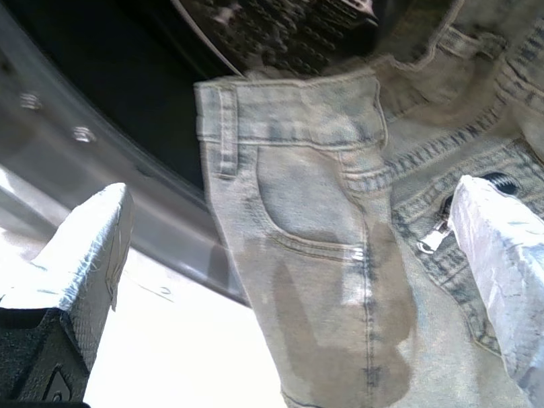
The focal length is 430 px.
**Question:** What's the camera depth reading for the spot at (374, 298)? Answer in centimeters.
**Answer:** approx. 26.8 cm

**Question:** Less than 50 cm from the camera: is that where the spot at (495, 52) is?
**Answer:** yes

**Question:** Could you estimate how far the spot at (297, 297) is from the camera? Answer in centimeters.
**Answer:** approx. 27.8 cm

